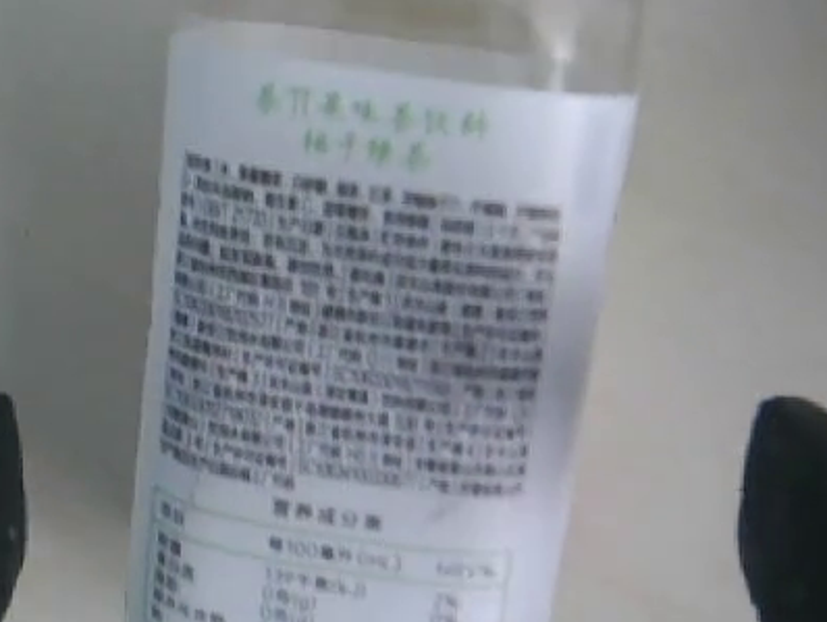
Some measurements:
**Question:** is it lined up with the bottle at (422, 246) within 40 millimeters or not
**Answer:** yes

